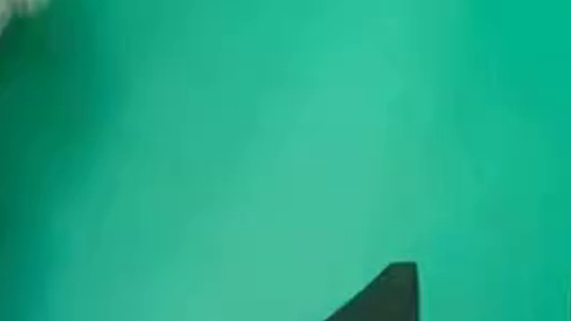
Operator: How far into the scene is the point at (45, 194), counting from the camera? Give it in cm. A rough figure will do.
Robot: 35
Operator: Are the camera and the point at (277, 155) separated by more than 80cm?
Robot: Nope
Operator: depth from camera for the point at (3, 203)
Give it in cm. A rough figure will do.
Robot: 35
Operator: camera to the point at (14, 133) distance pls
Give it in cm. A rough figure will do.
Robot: 36
